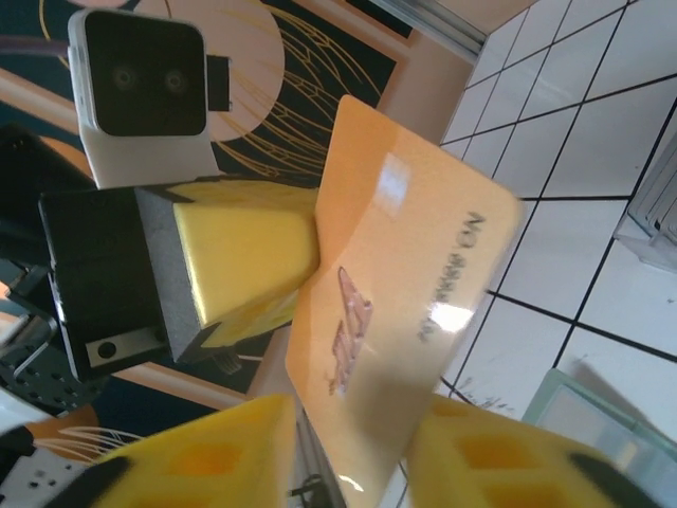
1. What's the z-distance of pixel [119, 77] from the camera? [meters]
approx. 0.149 meters
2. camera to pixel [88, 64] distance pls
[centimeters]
approx. 14.2 centimeters
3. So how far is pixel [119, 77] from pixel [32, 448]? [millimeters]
approx. 413 millimeters
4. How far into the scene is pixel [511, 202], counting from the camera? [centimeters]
approx. 5.6 centimeters
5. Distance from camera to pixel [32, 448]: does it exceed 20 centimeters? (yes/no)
yes
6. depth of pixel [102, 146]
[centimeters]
approx. 15.6 centimeters
